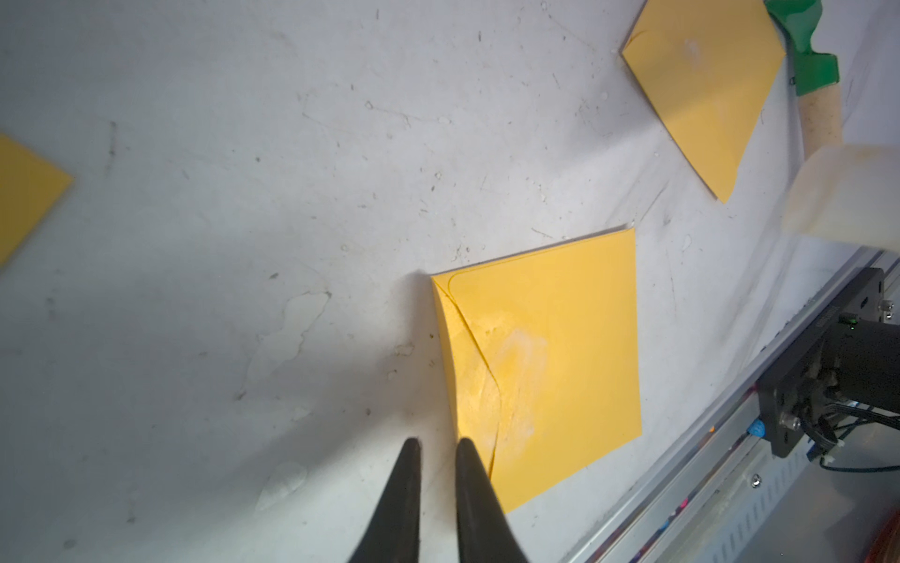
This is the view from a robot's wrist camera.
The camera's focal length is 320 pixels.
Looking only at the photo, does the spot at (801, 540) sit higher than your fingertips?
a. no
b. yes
a
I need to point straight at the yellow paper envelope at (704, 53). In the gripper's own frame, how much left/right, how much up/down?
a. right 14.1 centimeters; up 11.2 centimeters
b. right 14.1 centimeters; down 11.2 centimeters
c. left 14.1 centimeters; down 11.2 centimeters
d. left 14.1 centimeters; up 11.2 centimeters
a
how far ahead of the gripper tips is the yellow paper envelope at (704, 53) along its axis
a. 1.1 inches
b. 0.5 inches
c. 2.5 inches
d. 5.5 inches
d
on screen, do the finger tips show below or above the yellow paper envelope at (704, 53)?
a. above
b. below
b
